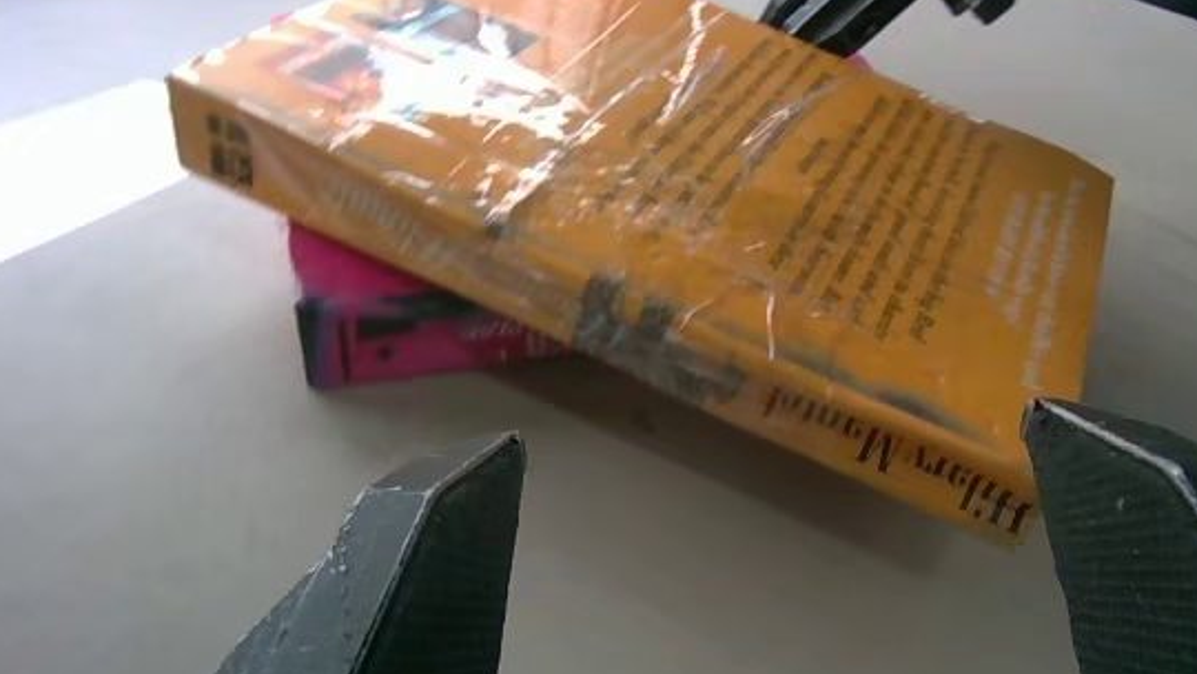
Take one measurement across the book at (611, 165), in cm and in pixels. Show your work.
Real span ~ 21.4 cm
Edges: (276, 22), (1083, 368)
Span in pixels = sqrt((1083 - 276)**2 + (368 - 22)**2) = 878 px
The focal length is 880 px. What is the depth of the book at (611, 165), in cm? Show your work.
Depth = focal length * real span / span in pixels = 880 * 21.4 / 878 = 21.4 cm
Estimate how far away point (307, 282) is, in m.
0.193
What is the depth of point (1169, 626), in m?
0.073
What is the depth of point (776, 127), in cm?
24.0
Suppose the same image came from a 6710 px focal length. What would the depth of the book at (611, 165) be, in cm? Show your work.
Depth = focal length * real span / span in pixels = 6710 * 21.4 / 878 = 163.5 cm
